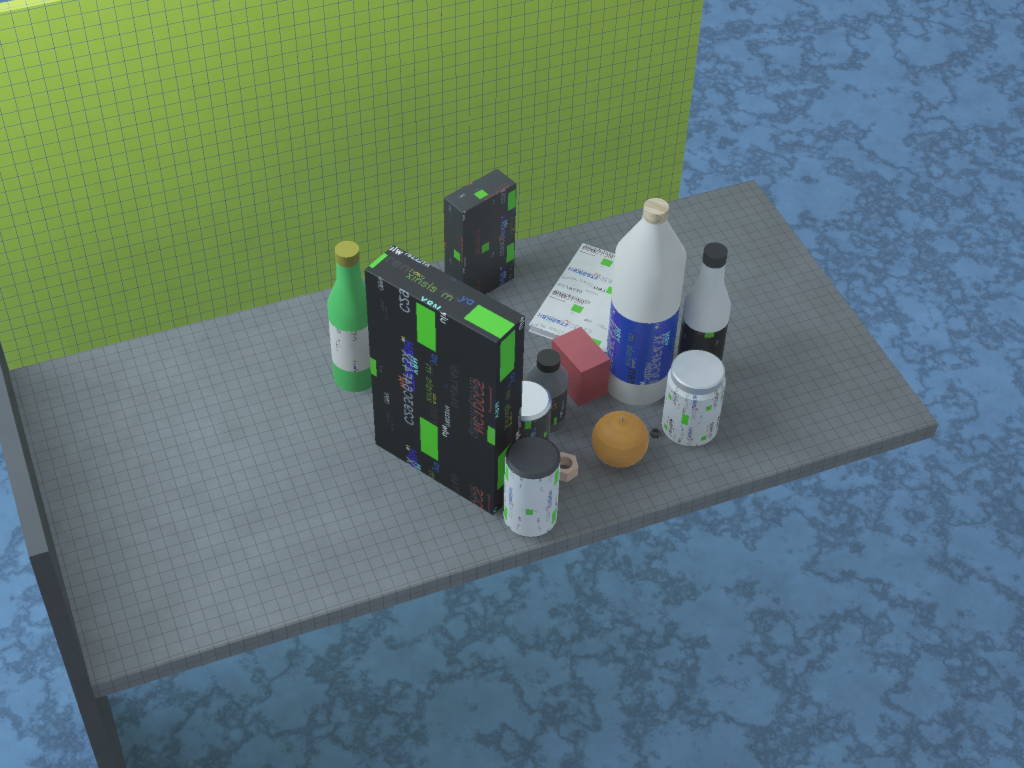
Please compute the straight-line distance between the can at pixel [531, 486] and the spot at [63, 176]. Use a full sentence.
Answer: The estimated distance from the spot at [63, 176] to the can at pixel [531, 486] is 0.85 m.
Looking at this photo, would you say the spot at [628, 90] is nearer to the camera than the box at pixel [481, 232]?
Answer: No
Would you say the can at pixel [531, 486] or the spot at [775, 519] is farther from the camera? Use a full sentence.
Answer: From the camera's viewpoint, the farther of the can at pixel [531, 486] and the spot at [775, 519] is the spot at [775, 519].
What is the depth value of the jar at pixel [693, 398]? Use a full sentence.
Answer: The jar at pixel [693, 398] appears at a camera distance of 2.06 m.
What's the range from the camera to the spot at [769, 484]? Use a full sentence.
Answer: In camera coordinates, the spot at [769, 484] has a depth of 2.12 m.
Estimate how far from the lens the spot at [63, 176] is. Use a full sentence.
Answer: The spot at [63, 176] lies at roughly 2.30 m from the camera.
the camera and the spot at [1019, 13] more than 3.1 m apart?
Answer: Yes
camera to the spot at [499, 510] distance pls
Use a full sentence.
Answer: Seen from the camera, the spot at [499, 510] lies at a depth of 2.05 m.
